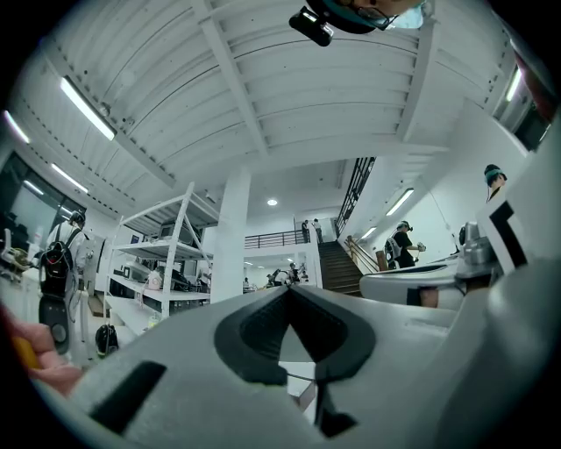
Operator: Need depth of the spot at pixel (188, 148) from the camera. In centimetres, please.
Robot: roughly 161.7 cm
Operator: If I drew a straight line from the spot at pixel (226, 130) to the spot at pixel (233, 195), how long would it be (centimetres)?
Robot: roughly 91.9 cm
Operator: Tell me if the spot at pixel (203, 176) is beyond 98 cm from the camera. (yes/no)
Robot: yes
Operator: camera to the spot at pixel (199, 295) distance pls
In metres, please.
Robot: roughly 1.024 m
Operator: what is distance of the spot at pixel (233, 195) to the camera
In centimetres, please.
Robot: roughly 155.9 cm
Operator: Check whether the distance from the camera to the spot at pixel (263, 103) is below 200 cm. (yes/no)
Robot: yes
